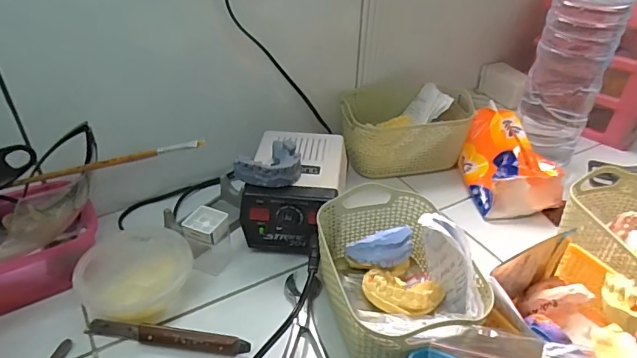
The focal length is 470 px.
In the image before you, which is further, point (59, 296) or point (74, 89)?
point (74, 89)

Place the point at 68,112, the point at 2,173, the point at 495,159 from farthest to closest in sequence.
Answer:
the point at 495,159 > the point at 68,112 > the point at 2,173

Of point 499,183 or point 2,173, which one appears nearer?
point 2,173

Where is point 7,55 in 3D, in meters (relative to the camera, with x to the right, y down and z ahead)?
(-0.286, -0.113, 0.438)

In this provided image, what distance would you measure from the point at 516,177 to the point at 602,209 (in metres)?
0.095

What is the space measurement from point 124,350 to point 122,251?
0.324 feet

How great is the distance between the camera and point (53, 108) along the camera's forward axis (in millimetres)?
505

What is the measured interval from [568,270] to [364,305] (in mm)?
203

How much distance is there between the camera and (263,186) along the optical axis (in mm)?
466

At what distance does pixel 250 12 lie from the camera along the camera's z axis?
92.7 cm

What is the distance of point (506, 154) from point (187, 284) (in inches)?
15.67

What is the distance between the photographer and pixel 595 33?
1.738ft

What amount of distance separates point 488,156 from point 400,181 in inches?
4.61

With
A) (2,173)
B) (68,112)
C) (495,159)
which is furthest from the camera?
(495,159)

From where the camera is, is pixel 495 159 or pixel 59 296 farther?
pixel 495 159

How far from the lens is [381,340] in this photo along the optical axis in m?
0.335

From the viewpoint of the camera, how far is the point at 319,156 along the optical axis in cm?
51.5

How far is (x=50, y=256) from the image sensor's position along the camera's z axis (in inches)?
17.37

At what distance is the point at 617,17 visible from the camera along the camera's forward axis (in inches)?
20.20

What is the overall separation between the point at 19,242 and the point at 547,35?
60.2 cm

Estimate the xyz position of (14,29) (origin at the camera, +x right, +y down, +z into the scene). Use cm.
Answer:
(-28.2, -13.8, 44.3)

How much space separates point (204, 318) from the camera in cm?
46.1

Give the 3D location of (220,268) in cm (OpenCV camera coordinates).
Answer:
(-10.5, 9.7, 49.8)
